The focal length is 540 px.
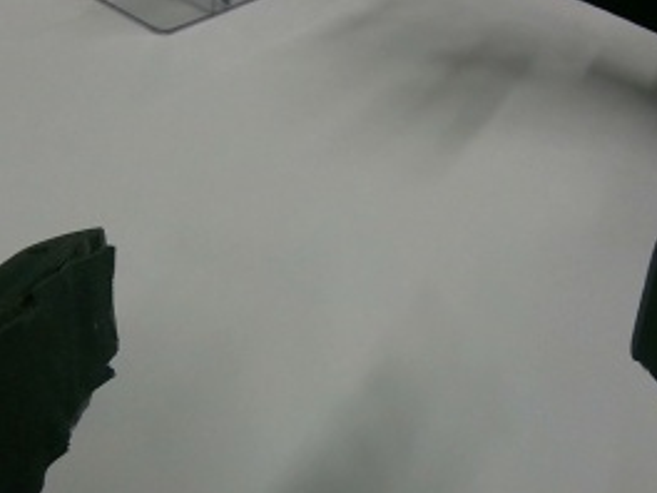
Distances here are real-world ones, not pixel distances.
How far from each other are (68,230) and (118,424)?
0.08 meters

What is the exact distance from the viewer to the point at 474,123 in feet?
1.03

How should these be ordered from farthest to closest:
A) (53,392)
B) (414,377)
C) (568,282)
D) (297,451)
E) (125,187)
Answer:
(568,282) > (125,187) > (414,377) > (297,451) > (53,392)

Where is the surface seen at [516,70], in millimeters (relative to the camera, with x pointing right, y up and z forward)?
(130, 122, 371)

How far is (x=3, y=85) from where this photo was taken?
0.25 m

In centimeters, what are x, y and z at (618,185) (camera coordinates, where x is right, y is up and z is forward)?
(16.3, 3.4, 30.3)

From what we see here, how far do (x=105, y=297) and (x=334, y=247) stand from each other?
5.64 inches

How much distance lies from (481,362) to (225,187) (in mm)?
126

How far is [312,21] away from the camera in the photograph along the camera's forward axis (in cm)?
35.6

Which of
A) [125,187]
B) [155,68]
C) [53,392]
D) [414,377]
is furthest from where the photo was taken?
[155,68]

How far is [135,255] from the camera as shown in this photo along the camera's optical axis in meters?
0.20

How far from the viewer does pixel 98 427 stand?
155 millimetres

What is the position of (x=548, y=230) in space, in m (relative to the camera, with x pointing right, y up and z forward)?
(0.107, 0.008, 0.262)

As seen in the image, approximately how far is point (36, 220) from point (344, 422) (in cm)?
13.4

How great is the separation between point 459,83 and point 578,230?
12.8 cm

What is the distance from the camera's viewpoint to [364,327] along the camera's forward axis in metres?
0.20

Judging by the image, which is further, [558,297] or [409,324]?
[558,297]

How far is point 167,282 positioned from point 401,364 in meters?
0.09

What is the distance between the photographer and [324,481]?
16.0 cm

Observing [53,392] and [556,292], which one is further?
[556,292]

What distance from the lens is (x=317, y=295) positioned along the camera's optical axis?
205 millimetres

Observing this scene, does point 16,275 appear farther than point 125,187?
No

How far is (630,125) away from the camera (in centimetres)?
35.4
